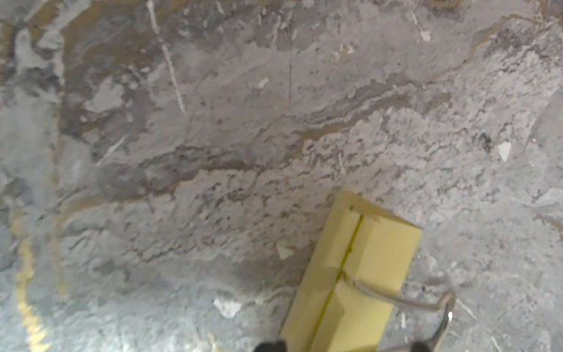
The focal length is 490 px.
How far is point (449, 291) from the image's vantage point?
0.522ft

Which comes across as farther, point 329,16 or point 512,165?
point 512,165

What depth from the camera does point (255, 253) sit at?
0.138 metres

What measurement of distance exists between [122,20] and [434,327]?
125mm

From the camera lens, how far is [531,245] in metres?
0.165

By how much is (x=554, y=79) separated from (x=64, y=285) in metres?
0.152

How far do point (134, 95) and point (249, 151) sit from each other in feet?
0.101

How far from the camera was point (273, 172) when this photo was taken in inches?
5.26

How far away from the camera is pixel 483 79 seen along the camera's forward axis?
0.144m

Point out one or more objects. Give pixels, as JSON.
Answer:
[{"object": "yellow clip", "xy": [359, 265]}]

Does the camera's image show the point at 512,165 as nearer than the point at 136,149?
No

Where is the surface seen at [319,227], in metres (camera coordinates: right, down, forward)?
(0.011, 0.013, 0.141)

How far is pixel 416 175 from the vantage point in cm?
14.6

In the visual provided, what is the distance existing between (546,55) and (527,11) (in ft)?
0.053

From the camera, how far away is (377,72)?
13.4 centimetres

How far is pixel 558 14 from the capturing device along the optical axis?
0.146 m

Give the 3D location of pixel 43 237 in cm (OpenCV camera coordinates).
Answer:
(-5.3, 1.2, 12.3)

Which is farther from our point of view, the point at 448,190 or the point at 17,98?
the point at 448,190
